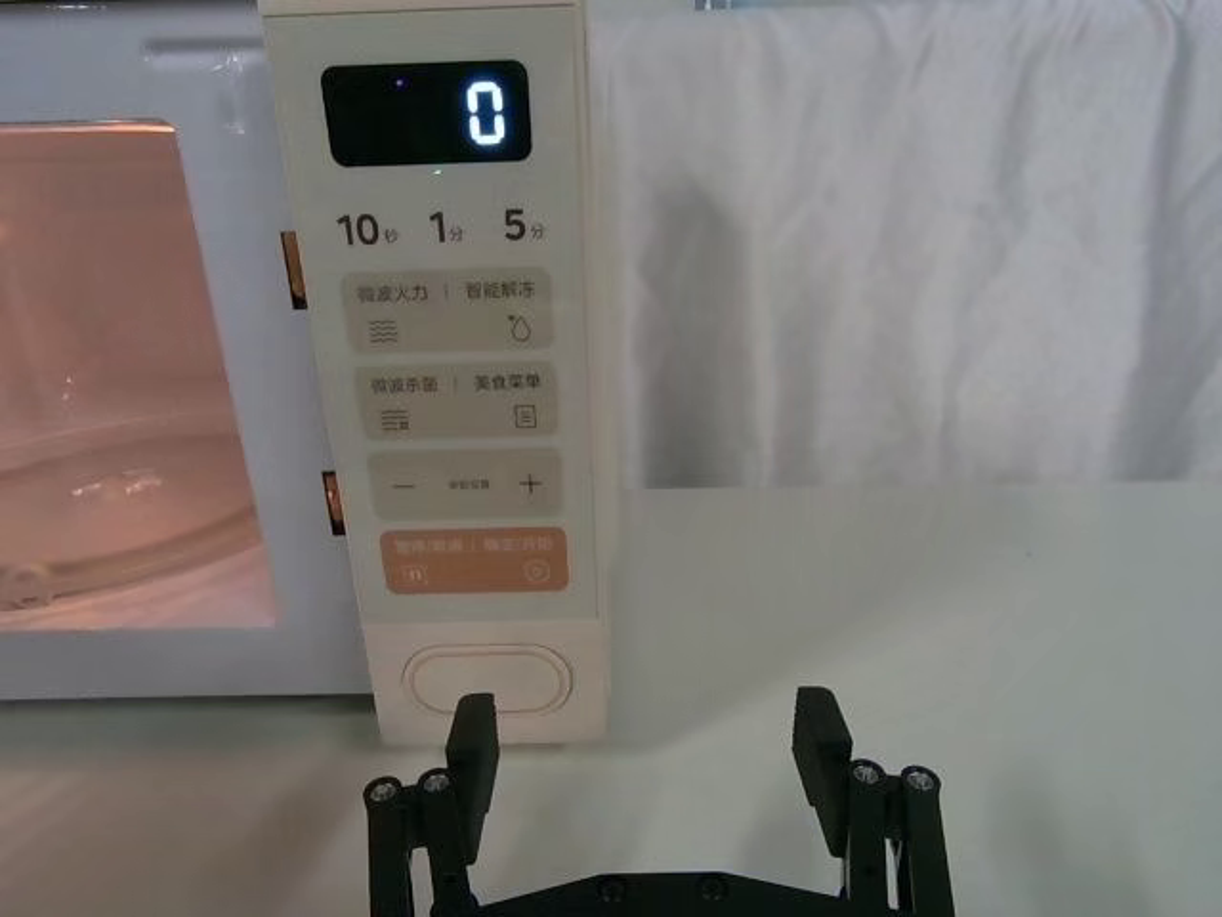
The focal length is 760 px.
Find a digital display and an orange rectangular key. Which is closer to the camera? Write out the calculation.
Digital display: at (424, 113), depth ≈ 19.2 cm
Orange rectangular key: at (480, 558), depth ≈ 23.9 cm
Compare the depths: 19.2 < 23.9
Closer: digital display
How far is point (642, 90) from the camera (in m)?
0.499
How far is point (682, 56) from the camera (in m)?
0.490
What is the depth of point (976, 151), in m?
0.499
